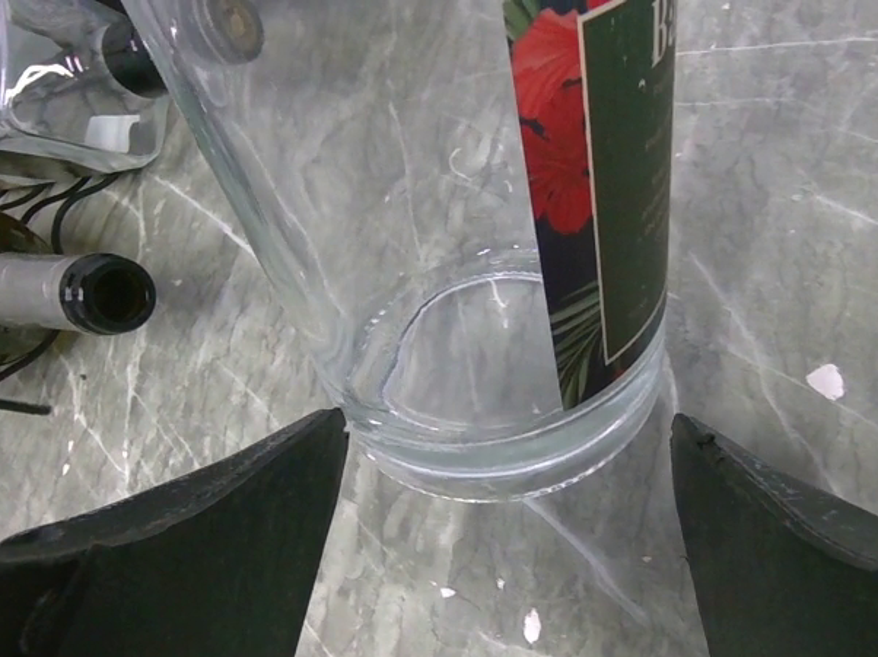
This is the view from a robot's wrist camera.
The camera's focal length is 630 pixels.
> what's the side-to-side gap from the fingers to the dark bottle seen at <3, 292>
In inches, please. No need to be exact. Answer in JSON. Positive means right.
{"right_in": -7}
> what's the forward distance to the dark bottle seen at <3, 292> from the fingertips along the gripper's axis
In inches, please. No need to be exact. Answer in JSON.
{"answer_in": 3}
